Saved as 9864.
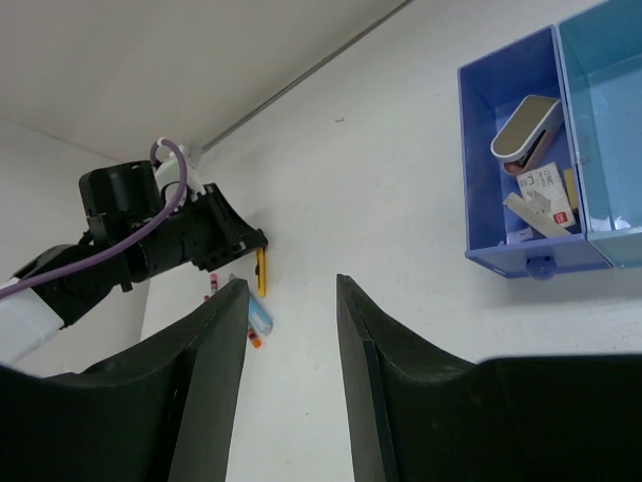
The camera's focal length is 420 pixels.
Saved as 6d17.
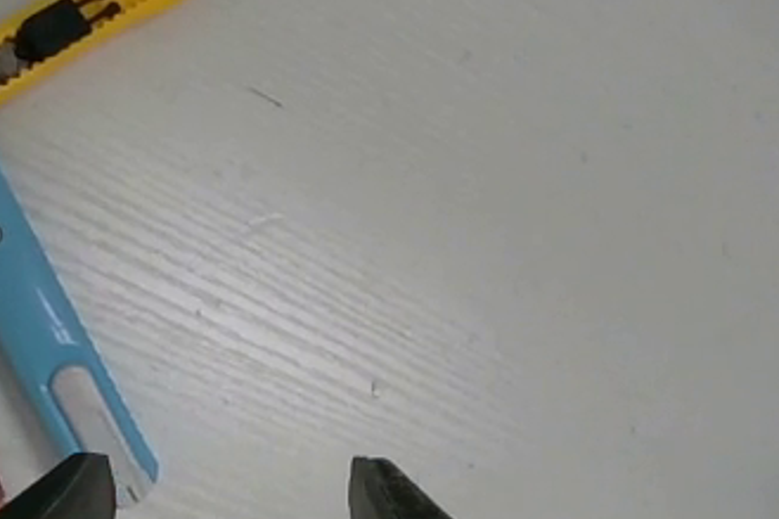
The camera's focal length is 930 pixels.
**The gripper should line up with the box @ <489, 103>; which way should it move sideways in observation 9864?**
right

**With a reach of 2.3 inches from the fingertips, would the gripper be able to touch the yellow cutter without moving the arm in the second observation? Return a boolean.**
False

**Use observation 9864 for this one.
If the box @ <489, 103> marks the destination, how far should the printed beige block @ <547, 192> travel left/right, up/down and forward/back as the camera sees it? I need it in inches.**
0.7 to the left; 3.4 up; 2.4 forward

